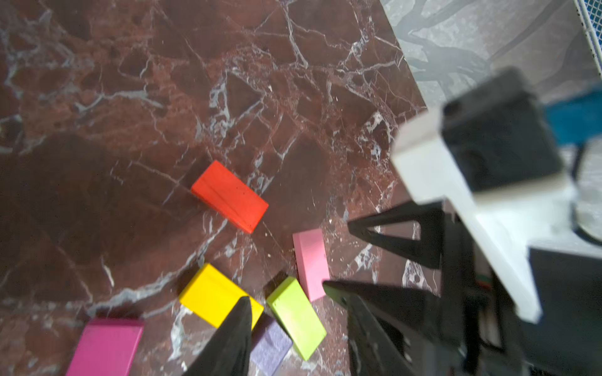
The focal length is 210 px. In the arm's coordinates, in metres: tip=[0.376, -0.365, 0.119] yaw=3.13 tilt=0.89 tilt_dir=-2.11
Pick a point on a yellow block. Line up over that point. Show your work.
Yellow block: at (212, 294)
Going straight down, the gripper lands at: (234, 280)
Offset right in the picture ~ -0.021 m
Offset up in the picture ~ -0.006 m
Picture right, in the arm's axes = (cos(yaw), sin(yaw)) = (cos(3.13), sin(3.13)) = (-1.000, 0.012)
Picture up, in the arm's axes = (-sin(yaw), cos(yaw)) = (-0.012, -1.000)
Move = offset right * picture right + offset up * picture up = -0.021 * (-1.000, 0.012) + (-0.006) * (-0.012, -1.000) = (0.021, 0.006) m
New position = tip + move = (0.376, -0.365) + (0.021, 0.006) = (0.397, -0.359) m
Distance to move = sqrt(0.021**2 + 0.006**2) = 0.022 m
Lined up already (within 0.02 m)? 0.022 >= 0.02, so no
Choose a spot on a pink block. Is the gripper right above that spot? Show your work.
Pink block: at (308, 240)
Going straight down, the gripper lands at: (234, 280)
Offset right in the picture ~ 0.069 m
Offset up in the picture ~ 0.032 m
Picture right, in the arm's axes = (cos(yaw), sin(yaw)) = (cos(3.13), sin(3.13)) = (-1.000, 0.012)
Picture up, in the arm's axes = (-sin(yaw), cos(yaw)) = (-0.012, -1.000)
Move = offset right * picture right + offset up * picture up = 0.069 * (-1.000, 0.012) + 0.032 * (-0.012, -1.000) = (-0.069, -0.031) m
New position = tip + move = (0.376, -0.365) + (-0.069, -0.031) = (0.307, -0.396) m
Distance to move = sqrt((-0.069)**2 + (-0.031)**2) = 0.076 m
Lined up (within 0.02 m)? 0.076 >= 0.02, so no
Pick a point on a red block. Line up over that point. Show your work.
Red block: at (218, 187)
Going straight down, the gripper lands at: (234, 280)
Offset right in the picture ~ -0.024 m
Offset up in the picture ~ 0.070 m
Picture right, in the arm's axes = (cos(yaw), sin(yaw)) = (cos(3.13), sin(3.13)) = (-1.000, 0.012)
Picture up, in the arm's axes = (-sin(yaw), cos(yaw)) = (-0.012, -1.000)
Move = offset right * picture right + offset up * picture up = -0.024 * (-1.000, 0.012) + 0.070 * (-0.012, -1.000) = (0.023, -0.070) m
New position = tip + move = (0.376, -0.365) + (0.023, -0.070) = (0.399, -0.435) m
Distance to move = sqrt(0.023**2 + (-0.070)**2) = 0.074 m
Lined up already (within 0.02 m)? 0.074 >= 0.02, so no
